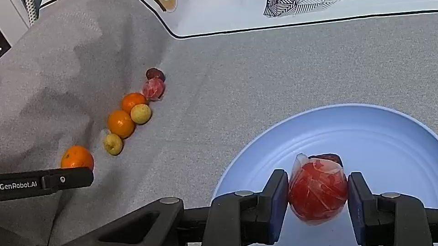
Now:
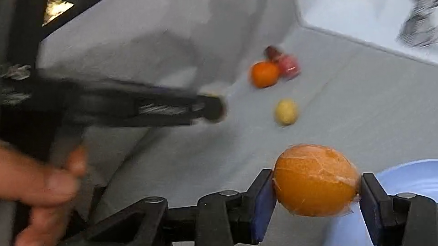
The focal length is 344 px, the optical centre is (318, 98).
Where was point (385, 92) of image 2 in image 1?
[255, 69]
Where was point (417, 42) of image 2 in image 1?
[283, 8]
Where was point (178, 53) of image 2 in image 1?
[65, 108]
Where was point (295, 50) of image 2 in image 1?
[173, 64]
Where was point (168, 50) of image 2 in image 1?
[54, 109]
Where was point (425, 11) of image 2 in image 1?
out of view
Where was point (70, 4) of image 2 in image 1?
out of view
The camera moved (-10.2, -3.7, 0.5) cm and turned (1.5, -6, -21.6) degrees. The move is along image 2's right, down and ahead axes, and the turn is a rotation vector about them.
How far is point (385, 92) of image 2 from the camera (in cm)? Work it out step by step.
Same point in image 1: (255, 69)
Lens distortion: small
Corrected for the turn = (255, 69) rotated by (-1.5, 6, 21.6) degrees = (304, 64)
Parallax in x = 304 - 385 = -81 px
Pixels from centre = 304 - 318 = -14 px
Depth = (focal length * move right - pixels from centre * move ahead) / parallax = (344 * (-10.2) - (-14) * 0.5) / (-81) = (-3508.8 - (-7)) / (-81) = -3501.8 / (-81) = 43.2 cm
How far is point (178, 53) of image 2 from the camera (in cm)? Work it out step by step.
Same point in image 1: (65, 108)
Lens distortion: too large to triangulate
Estimated depth ≈ 36.7 cm
